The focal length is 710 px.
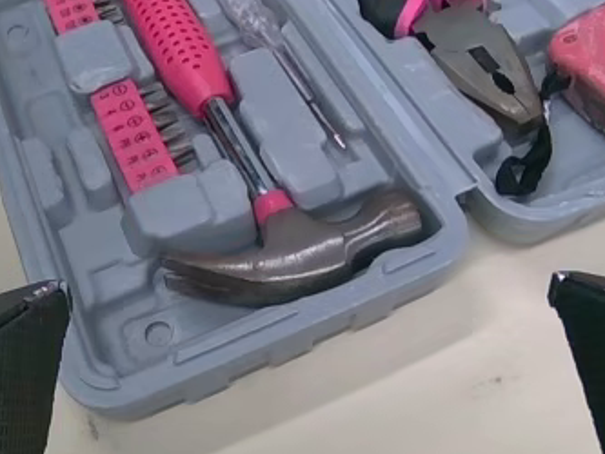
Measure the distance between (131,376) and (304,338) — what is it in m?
0.048

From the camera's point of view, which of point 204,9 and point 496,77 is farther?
point 204,9

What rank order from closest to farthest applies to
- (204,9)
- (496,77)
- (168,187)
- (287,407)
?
(287,407) → (168,187) → (496,77) → (204,9)

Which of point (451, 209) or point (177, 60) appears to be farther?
point (177, 60)

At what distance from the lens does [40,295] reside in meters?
0.093

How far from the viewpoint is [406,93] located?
0.237 meters

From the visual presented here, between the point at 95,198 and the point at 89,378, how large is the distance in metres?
0.062

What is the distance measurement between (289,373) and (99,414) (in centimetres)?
5.4

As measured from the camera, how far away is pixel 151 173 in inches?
8.68

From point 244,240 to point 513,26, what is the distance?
0.125 meters

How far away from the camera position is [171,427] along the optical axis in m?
0.192

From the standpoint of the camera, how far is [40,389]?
87 millimetres

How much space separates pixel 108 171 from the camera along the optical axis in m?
0.222

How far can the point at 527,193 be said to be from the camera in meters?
0.218

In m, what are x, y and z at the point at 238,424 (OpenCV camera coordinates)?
(-0.017, 0.053, 0.191)

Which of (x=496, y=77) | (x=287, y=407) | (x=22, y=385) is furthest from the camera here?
(x=496, y=77)

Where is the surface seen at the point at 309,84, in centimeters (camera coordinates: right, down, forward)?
(0.2, -4.8, 24.6)

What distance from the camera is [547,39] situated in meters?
0.257

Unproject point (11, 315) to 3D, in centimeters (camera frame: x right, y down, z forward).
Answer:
(-3.4, 1.0, 8.1)

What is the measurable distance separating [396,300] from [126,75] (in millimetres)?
119

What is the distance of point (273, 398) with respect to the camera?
196 millimetres

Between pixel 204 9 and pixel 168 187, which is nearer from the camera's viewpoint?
pixel 168 187

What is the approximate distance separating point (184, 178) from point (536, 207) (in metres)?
0.103
